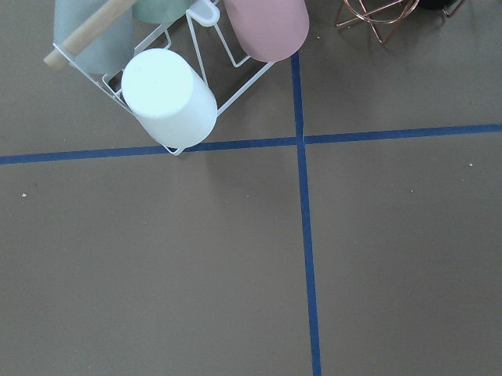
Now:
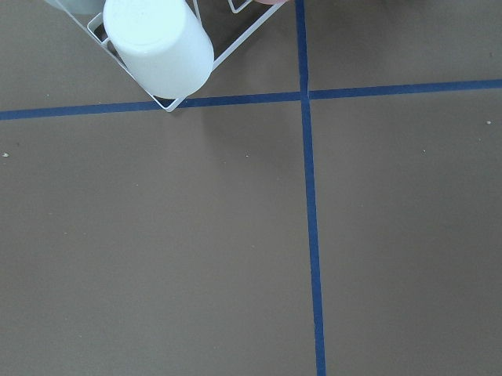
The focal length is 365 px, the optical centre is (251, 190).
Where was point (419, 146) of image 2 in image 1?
[406, 187]
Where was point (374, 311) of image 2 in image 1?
[368, 343]
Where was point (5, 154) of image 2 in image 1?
[24, 194]
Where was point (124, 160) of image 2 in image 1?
[133, 200]
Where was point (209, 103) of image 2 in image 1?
[212, 148]
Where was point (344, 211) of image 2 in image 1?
[338, 247]
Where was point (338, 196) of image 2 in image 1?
[332, 233]
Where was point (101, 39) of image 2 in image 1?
[115, 90]
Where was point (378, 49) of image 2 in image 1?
[367, 98]
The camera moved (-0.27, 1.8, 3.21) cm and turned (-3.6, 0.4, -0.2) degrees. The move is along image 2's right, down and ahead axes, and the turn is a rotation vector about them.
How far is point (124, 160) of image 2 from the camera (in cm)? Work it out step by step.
Same point in image 1: (133, 200)
Lens distortion: small
Without the rotation = (133, 200) rotated by (3.6, -0.4, 0.2) degrees = (130, 177)
Shift in y = 177 - 160 = 17 px
Pixels from centre = 177 - 190 = -13 px
Depth = (focal length * move down - pixels from centre * move ahead) / shift = (365 * 1.8 - (-13) * 3.21) / 17 = (657 - (-41.73)) / 17 = 698.73 / 17 = 41.1 cm
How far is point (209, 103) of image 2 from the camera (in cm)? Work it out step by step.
Same point in image 1: (212, 148)
Lens distortion: small
Without the rotation = (212, 148) rotated by (3.6, -0.4, 0.2) degrees = (209, 124)
Shift in y = 124 - 103 = 21 px
Pixels from centre = 124 - 190 = -66 px
Depth = (focal length * move down - pixels from centre * move ahead) / shift = (365 * 1.8 - (-66) * 3.21) / 21 = (657 - (-211.86)) / 21 = 868.86 / 21 = 41.4 cm
